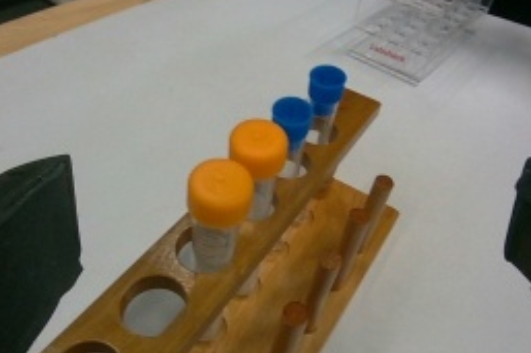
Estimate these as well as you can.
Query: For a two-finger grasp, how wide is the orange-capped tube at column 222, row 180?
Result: The orange-capped tube at column 222, row 180: about 0.017 m.
